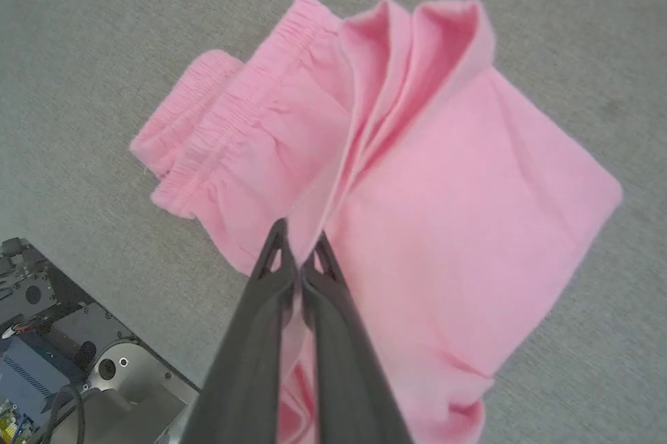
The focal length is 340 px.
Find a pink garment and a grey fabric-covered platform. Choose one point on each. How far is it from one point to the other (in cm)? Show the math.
Pink garment: pixel (467, 173), depth ≈ 14.6 cm
Grey fabric-covered platform: pixel (28, 48), depth ≈ 21.7 cm
Gap across the image ≈ 26.2 cm
Depth gap = 21.7 - 14.6 = 7.1 cm
Total distance = √(gap across the image² + depth gap²) = √(26.2² + 7.1²) = 27.1 cm
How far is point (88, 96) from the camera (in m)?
0.21
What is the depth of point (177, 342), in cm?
19.3
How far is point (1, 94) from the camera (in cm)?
22.3
